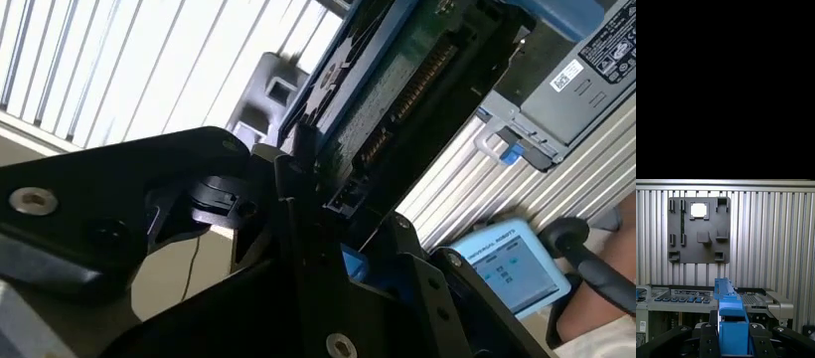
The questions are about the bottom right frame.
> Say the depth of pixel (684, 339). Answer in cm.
10.1 cm
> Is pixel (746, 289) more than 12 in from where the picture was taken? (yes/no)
yes
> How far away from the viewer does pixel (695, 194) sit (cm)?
48.9 cm
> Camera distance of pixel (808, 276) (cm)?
51.9 cm
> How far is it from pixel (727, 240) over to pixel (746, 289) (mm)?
171 mm
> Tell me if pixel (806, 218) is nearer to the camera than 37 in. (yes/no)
yes
